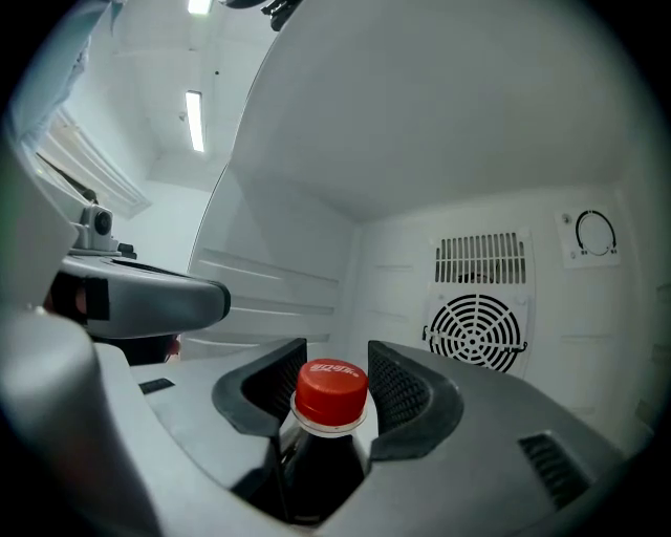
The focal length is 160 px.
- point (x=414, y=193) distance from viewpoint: 15.2 cm
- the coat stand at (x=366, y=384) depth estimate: not in the image
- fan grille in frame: YES
